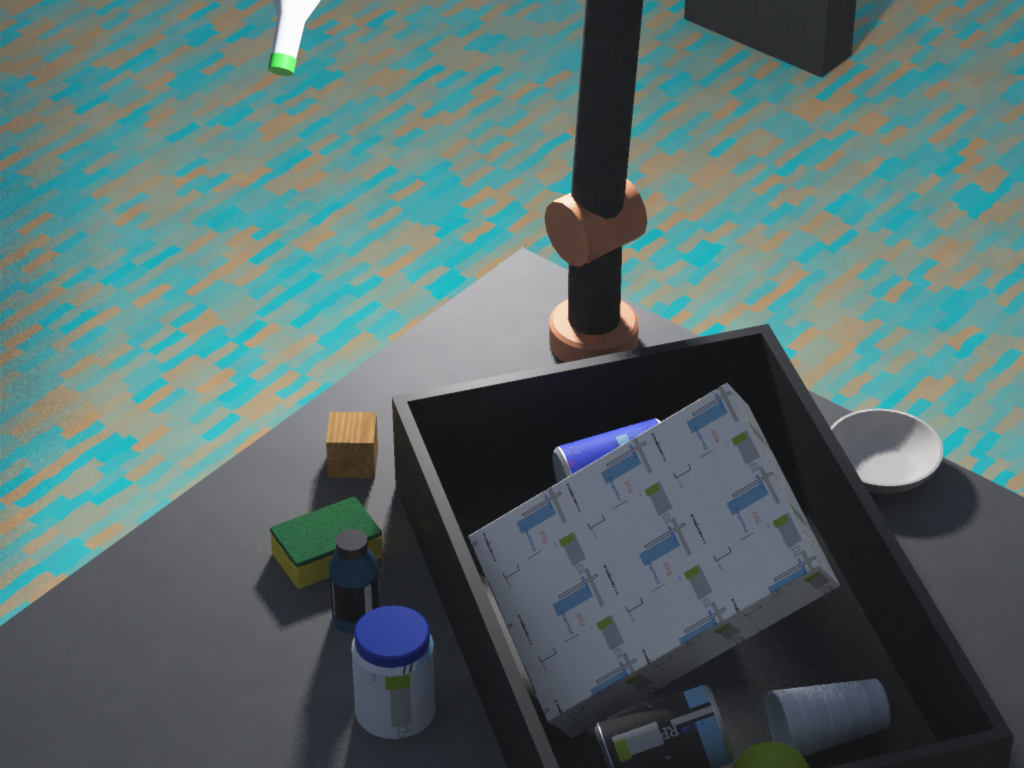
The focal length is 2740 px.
> Has the sponge at pixel (x=317, y=539) got more than 4 m of space between it and the camera? Return a boolean.
False
> Can you tell me which is farther away, the bottle at pixel (x=352, y=580) or pixel (x=263, y=173)?
Pixel (x=263, y=173)
> Give me the depth of pixel (x=827, y=385).
About 3.86 m
> Quick one: depth of the can at pixel (x=668, y=734)?
About 2.42 m
> Pixel (x=607, y=261) vs the box at pixel (x=651, y=562): is the first one nearer the camera? Return a boolean.
False
> Estimate how far from the lens pixel (x=482, y=699) is.
About 2.56 m
